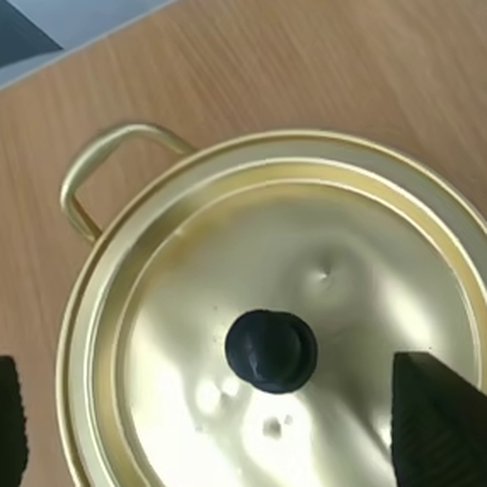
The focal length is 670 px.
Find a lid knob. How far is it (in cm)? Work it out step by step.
Position in the image: (271, 349)
Edge pixels: (225, 351), (315, 351)
Apparent span = 315 − 225 = 90 px
Physical span ≈ 3.0 cm
Depth = focal length × physical span ÷ apparent span = 670 × 3.0 ÷ 90 = 22.3 cm
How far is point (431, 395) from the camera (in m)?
0.10
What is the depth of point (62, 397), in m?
0.25
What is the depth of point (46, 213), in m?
0.36
